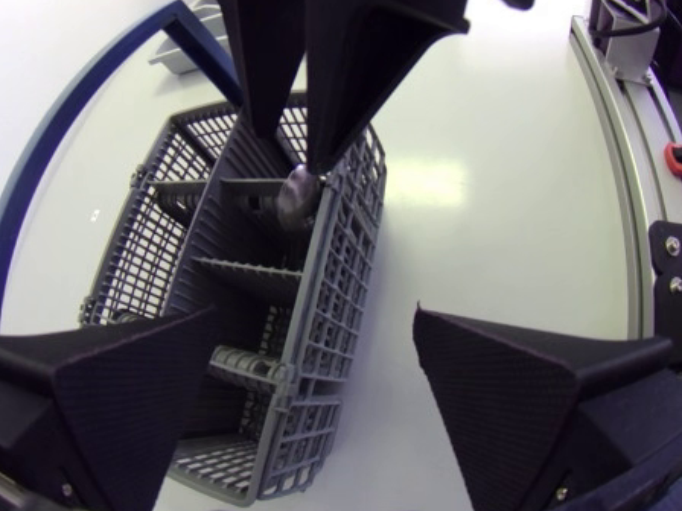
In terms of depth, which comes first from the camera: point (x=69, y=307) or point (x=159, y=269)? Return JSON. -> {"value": "point (x=159, y=269)"}
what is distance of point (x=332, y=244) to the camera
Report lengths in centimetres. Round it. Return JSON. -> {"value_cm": 17}
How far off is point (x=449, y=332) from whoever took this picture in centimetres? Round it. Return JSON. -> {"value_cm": 9}
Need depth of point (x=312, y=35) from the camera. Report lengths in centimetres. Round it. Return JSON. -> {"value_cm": 10}
